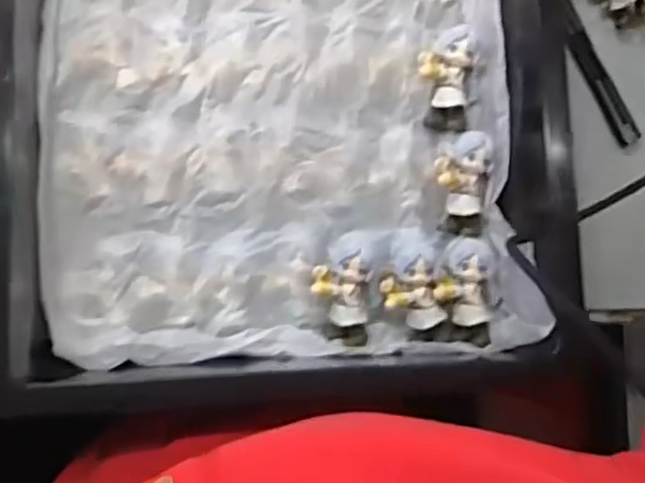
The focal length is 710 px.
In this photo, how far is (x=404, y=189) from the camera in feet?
1.386

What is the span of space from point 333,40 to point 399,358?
0.191 metres

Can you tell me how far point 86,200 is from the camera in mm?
392

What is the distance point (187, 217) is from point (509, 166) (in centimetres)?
19.0

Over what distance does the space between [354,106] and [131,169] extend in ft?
0.445

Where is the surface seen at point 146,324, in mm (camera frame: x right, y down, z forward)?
(-99, 47, 396)

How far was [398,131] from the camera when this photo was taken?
0.425 metres

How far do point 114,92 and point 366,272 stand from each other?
6.94 inches

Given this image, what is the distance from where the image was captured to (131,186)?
1.310 ft

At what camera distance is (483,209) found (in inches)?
16.68

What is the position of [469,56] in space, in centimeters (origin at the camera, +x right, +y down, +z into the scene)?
(8.6, -10.8, 41.4)

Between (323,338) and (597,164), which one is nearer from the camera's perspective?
(323,338)

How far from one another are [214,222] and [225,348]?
2.89 inches

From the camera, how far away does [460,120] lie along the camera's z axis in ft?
1.381

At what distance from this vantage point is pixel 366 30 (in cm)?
42.3

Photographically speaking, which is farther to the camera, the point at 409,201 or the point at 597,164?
the point at 597,164

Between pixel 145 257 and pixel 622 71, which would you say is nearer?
pixel 145 257

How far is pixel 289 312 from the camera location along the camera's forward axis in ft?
1.339

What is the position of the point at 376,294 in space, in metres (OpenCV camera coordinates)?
(0.031, 0.031, 0.409)

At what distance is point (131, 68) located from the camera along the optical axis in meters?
0.401

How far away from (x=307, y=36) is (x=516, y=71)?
125mm
